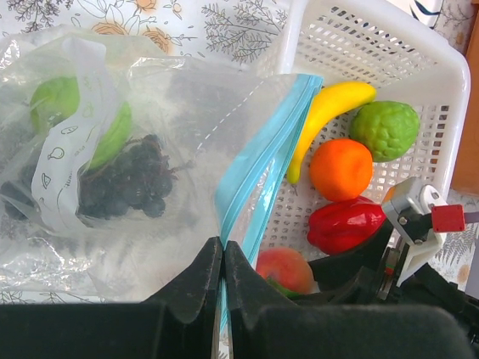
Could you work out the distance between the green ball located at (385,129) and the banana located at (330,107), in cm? 6.7
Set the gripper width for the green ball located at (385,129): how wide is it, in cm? 7.4
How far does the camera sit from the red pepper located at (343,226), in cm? 38.2
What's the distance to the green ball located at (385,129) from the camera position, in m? 0.373
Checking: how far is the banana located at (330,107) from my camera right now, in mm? 369
